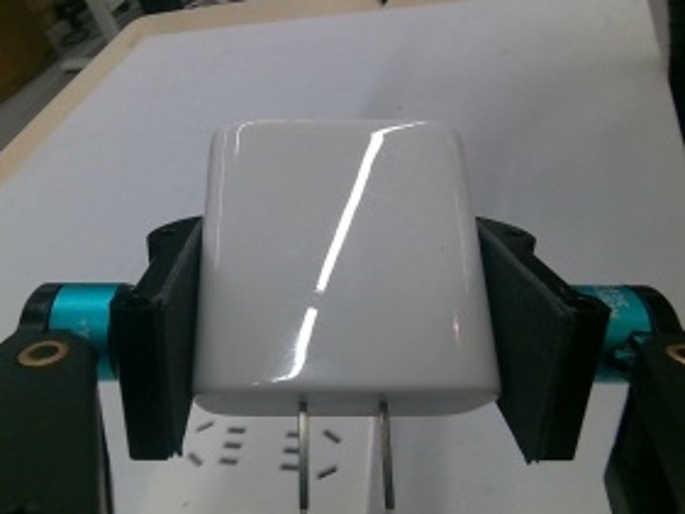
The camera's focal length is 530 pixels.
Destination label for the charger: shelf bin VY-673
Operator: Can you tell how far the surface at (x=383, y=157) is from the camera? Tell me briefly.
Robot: Roughly 105 mm.
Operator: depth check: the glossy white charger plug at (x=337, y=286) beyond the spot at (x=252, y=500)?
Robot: no
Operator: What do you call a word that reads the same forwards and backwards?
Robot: A palindrome
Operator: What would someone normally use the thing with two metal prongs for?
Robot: Charging electronic devices
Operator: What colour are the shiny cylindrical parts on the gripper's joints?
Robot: They are a bright teal blue.
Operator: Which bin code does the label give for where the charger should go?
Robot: The label gives bin code VY-673.
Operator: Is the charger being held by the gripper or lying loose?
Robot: Held between the jaws
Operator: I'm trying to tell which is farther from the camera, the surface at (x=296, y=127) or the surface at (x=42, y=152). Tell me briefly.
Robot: The surface at (x=42, y=152).
